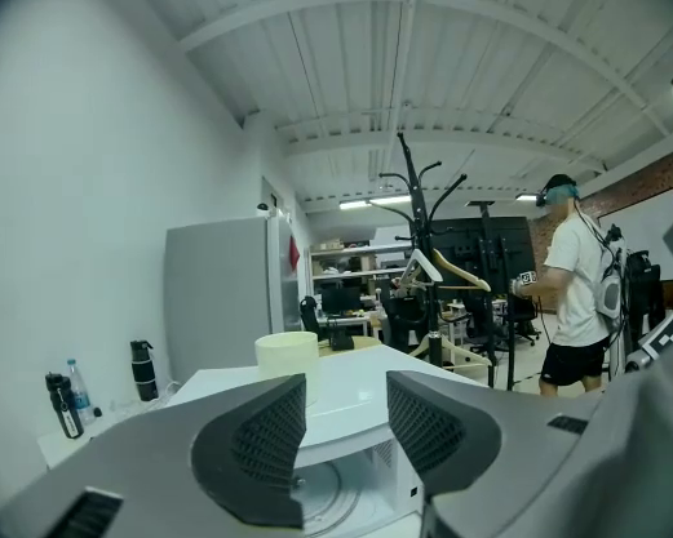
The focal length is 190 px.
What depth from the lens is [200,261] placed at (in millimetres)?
728

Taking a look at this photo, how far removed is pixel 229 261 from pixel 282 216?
0.956 feet

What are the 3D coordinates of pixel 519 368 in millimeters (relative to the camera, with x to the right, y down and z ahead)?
(2246, 1223, 1661)

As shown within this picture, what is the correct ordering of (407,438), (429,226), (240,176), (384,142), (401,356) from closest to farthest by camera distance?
(407,438)
(401,356)
(429,226)
(240,176)
(384,142)

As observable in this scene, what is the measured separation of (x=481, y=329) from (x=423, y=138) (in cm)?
244.7

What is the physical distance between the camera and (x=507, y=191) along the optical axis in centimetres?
316.0

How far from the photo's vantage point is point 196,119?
0.951m

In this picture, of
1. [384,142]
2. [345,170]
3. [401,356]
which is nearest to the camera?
[401,356]

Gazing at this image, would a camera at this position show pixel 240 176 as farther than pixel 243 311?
Yes

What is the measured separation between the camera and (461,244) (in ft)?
4.745

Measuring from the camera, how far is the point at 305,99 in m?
1.534

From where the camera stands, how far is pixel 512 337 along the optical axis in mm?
1197

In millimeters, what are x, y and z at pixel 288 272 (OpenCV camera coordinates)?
(-221, 17, 888)

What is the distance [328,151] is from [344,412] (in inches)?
95.47

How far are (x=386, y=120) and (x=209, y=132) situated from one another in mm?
1773

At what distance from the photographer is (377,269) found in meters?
3.573

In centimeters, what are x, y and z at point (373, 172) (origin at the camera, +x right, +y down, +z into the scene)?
(57.4, -152.6, 284.6)

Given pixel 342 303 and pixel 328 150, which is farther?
pixel 342 303

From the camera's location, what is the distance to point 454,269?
596 mm

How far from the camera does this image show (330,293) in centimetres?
315.7

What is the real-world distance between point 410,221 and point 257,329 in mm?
717

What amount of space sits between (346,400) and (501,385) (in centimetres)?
226.8

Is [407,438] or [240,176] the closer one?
[407,438]
